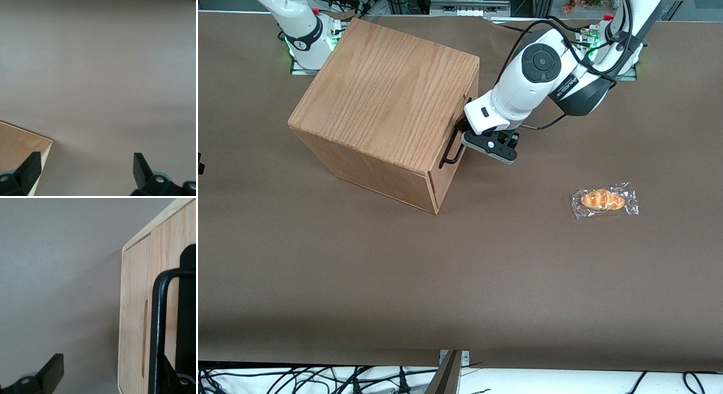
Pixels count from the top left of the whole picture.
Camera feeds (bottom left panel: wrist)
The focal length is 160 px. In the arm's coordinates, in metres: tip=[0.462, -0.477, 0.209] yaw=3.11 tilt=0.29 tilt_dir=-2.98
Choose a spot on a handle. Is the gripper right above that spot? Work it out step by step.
Handle: pixel (159, 332)
Going straight down, the gripper lands at: (89, 312)
Gap right in the picture ≈ 0.027 m
Gap up in the picture ≈ 0.032 m, ignoring height (the point only appears below the landing spot because of the viewpoint)
Picture right, in the arm's axes = (cos(yaw), sin(yaw)) = (cos(3.11), sin(3.11)) = (-1.000, 0.032)
Picture up, in the arm's axes = (-sin(yaw), cos(yaw)) = (-0.032, -1.000)
Move = gap right × picture right + gap up × picture up = 0.027 × (-1.000, 0.032) + 0.032 × (-0.032, -1.000) = (-0.028, -0.031) m
New position = tip + move = (0.462, -0.477) + (-0.028, -0.031) = (0.434, -0.508) m
Distance to move = √((-0.028)² + (-0.031)²) = 0.042 m
Lined up (within 0.02 m)? 0.042 ≥ 0.02, so no
